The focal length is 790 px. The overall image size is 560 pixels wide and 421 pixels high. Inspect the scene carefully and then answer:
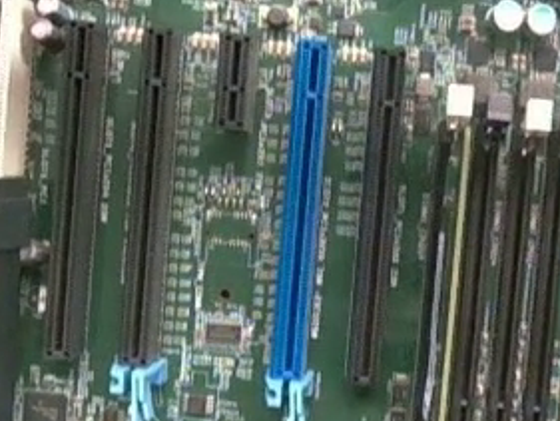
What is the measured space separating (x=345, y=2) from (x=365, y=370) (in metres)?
0.100

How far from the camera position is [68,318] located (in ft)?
0.708

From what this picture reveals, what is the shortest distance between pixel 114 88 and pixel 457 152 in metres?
0.095

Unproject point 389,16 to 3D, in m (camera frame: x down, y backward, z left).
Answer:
(-0.053, -0.215, -0.030)

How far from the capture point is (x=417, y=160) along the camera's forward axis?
214 mm

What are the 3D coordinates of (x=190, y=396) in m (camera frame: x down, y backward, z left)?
(0.051, -0.222, 0.024)

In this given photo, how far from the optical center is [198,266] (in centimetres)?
22.2

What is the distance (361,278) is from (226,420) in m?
0.056

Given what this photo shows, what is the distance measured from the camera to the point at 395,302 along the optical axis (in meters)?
0.216

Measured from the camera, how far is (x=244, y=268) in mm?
221

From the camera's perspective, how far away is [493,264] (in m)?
0.211

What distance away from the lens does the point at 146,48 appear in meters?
0.213

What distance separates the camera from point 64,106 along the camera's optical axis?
21.7cm

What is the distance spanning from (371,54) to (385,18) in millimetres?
11
